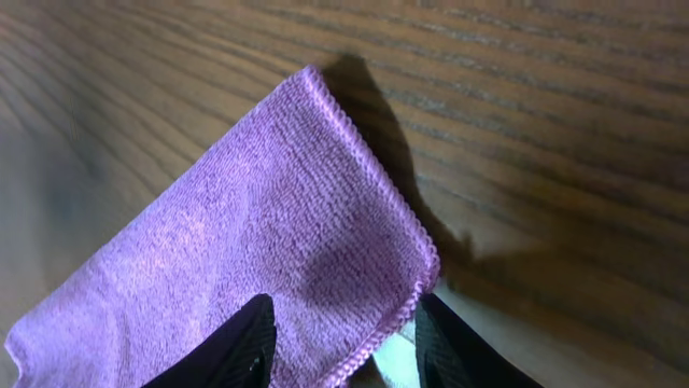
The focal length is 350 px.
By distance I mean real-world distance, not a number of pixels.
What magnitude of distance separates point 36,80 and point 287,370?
24.5cm

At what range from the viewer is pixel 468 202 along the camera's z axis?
100 millimetres

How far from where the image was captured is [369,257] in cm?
10.7

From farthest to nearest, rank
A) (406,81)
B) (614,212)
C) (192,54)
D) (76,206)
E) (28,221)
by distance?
(28,221) → (76,206) → (192,54) → (406,81) → (614,212)

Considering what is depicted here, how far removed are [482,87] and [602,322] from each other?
0.222 ft

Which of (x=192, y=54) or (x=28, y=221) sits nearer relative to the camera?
(x=192, y=54)

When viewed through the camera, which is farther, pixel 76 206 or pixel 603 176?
pixel 76 206

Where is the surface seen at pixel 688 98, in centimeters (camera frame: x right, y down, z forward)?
(7.6, -2.0, 7.6)

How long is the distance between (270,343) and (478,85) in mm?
94

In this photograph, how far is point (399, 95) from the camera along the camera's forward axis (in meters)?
0.107

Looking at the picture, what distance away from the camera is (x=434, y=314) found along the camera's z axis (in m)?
0.084

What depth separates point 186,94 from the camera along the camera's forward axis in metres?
0.154

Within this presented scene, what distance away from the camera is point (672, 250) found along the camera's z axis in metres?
0.079

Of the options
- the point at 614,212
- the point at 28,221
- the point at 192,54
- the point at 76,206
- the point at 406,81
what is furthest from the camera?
the point at 28,221

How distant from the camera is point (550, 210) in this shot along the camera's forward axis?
0.090 m

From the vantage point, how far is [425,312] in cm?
8.8

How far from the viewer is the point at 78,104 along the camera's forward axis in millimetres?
200

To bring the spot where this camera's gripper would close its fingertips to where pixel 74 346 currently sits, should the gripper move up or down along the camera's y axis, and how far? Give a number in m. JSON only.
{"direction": "down", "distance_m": 0.056}

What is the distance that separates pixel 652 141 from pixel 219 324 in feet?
0.487

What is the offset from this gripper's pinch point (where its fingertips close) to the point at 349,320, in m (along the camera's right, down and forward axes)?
(0.003, 0.005, 0.015)

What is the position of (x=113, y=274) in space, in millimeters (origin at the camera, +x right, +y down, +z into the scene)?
(-116, 42, 176)

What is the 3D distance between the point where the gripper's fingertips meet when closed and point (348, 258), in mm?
21

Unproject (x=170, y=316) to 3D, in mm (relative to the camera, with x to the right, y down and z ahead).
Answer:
(-77, 56, 157)

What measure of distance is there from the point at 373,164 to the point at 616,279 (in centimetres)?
6.8

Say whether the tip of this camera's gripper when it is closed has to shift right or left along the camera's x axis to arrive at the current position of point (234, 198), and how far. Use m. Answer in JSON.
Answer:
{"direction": "left", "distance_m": 0.040}

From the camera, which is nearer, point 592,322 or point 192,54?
point 592,322
